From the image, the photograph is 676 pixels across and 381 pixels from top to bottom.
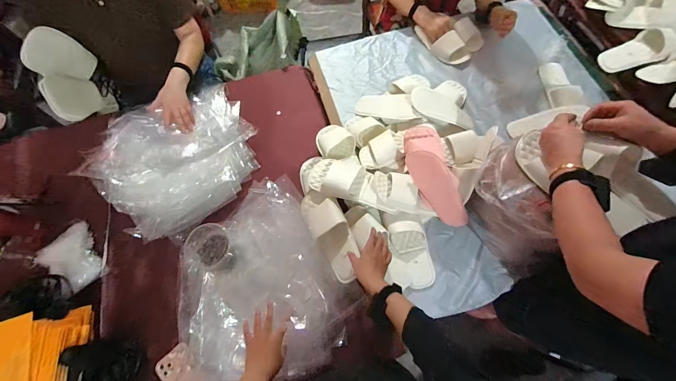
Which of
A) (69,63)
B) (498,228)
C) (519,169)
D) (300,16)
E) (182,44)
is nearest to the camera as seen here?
(519,169)

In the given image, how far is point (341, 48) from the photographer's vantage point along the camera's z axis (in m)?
1.032

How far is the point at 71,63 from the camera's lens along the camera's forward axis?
0.765m

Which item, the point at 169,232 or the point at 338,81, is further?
the point at 338,81

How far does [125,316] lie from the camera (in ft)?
2.372

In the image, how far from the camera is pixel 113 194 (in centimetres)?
77.6

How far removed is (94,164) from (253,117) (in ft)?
1.506

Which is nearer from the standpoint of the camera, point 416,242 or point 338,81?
point 416,242

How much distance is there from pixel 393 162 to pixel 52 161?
40.46 inches

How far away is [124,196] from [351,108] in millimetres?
707

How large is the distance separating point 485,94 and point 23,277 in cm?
139.4

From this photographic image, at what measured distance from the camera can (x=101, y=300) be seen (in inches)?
28.46

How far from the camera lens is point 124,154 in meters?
0.852

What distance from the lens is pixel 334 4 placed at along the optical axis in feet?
6.351

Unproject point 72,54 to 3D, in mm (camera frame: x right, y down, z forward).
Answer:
(-702, -360, 758)

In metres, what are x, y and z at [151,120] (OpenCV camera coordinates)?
(-0.579, -0.218, 0.888)

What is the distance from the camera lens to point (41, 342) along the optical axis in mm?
560

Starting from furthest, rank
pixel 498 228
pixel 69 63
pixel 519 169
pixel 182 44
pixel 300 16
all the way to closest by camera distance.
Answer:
pixel 300 16
pixel 182 44
pixel 69 63
pixel 498 228
pixel 519 169

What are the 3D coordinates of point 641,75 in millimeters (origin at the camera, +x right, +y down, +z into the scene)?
(858, -324, 811)

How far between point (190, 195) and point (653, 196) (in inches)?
41.60

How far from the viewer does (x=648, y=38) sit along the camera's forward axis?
2.637ft

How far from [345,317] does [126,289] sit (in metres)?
0.577

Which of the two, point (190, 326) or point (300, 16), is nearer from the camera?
point (190, 326)
